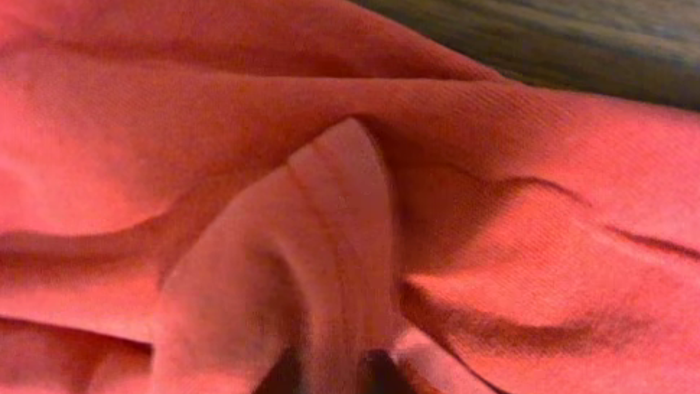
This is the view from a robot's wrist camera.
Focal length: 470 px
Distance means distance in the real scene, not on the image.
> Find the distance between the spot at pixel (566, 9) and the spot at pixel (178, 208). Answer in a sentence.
The spot at pixel (566, 9) and the spot at pixel (178, 208) are 9.5cm apart.
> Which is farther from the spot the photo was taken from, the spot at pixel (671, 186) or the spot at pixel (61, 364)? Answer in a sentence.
Of the spot at pixel (671, 186) and the spot at pixel (61, 364), the one with the larger depth is the spot at pixel (61, 364).
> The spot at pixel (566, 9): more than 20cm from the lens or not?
Nope
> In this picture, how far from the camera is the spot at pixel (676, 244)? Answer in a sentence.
The estimated depth of the spot at pixel (676, 244) from the camera is 9.3cm.
